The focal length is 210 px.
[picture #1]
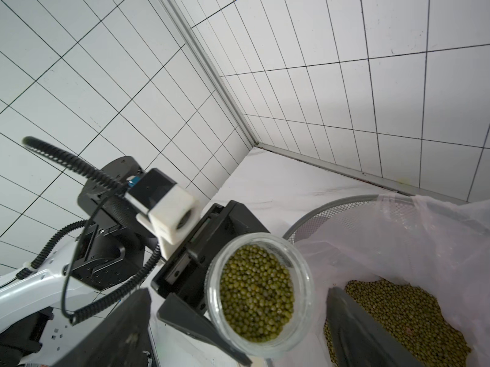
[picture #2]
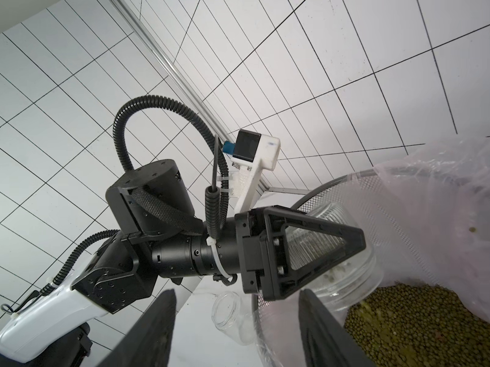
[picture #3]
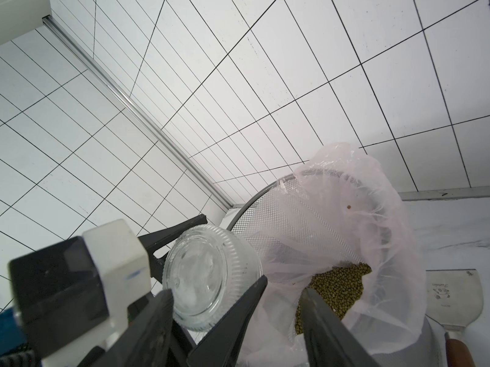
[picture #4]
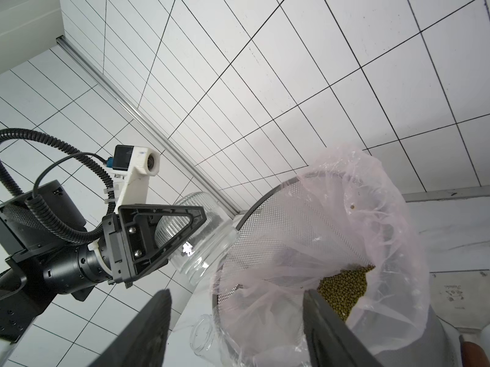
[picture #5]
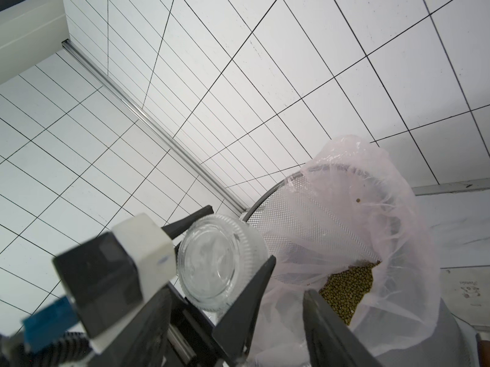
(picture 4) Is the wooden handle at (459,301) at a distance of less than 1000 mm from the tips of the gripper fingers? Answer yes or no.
yes
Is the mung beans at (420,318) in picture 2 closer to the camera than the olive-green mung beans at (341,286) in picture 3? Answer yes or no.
yes
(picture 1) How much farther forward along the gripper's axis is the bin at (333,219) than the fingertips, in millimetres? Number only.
158
